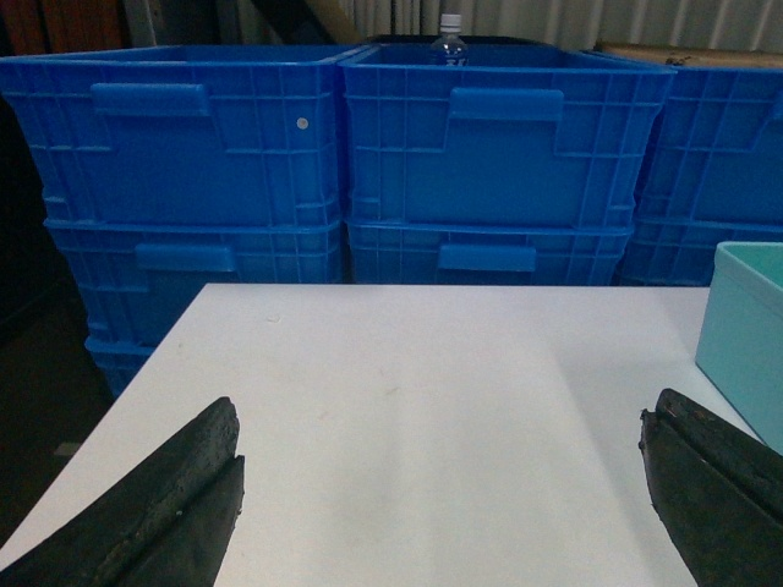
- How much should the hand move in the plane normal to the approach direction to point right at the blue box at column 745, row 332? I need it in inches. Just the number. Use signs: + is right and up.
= (9.1, -4.8)
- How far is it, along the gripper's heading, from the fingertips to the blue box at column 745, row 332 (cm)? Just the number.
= 21.1
